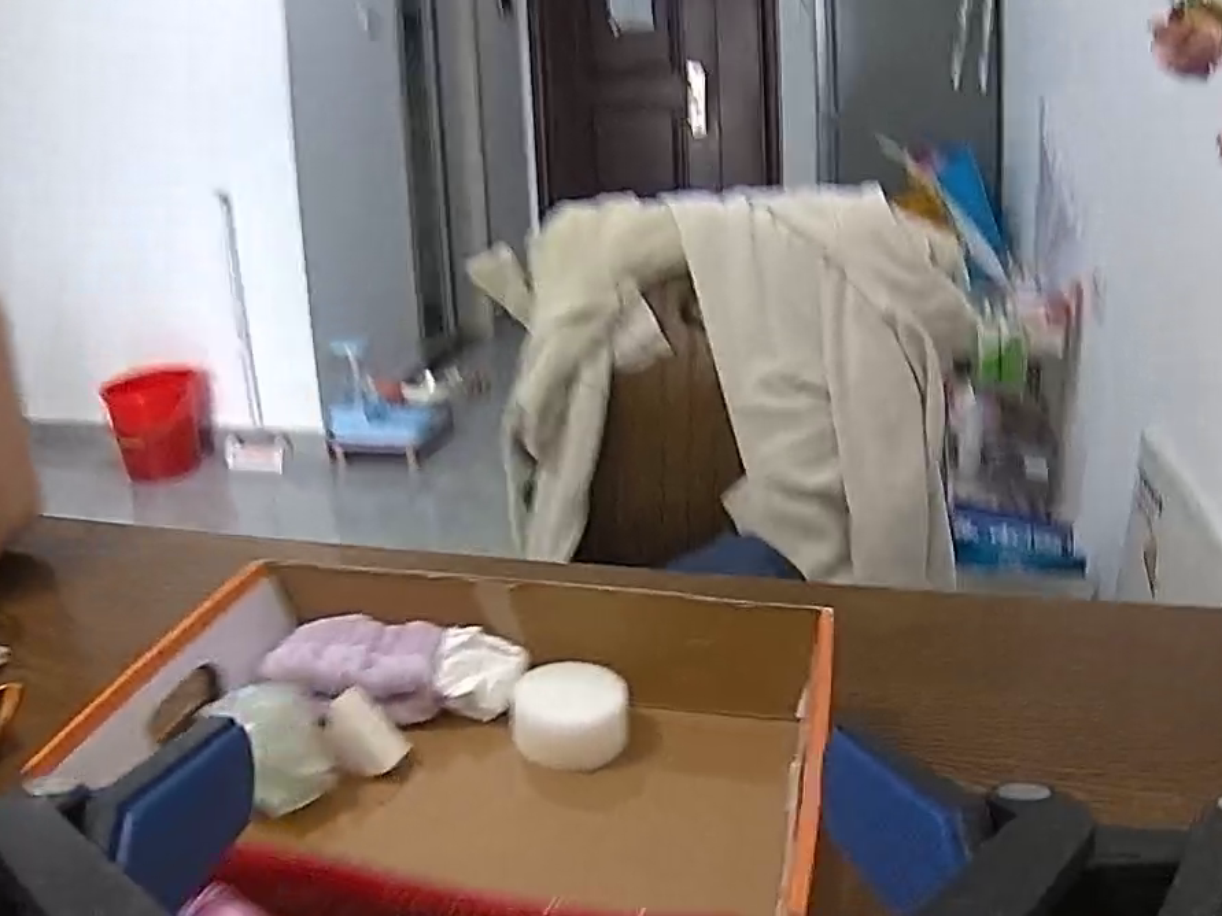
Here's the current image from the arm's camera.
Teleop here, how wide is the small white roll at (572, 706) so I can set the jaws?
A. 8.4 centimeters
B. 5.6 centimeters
B. 5.6 centimeters
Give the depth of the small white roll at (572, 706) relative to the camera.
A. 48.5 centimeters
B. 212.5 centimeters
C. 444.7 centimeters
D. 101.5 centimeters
A. 48.5 centimeters
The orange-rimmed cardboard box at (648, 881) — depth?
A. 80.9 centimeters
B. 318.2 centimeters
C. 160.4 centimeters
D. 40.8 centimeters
D. 40.8 centimeters
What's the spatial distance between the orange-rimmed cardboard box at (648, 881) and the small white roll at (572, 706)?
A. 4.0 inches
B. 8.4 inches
A. 4.0 inches
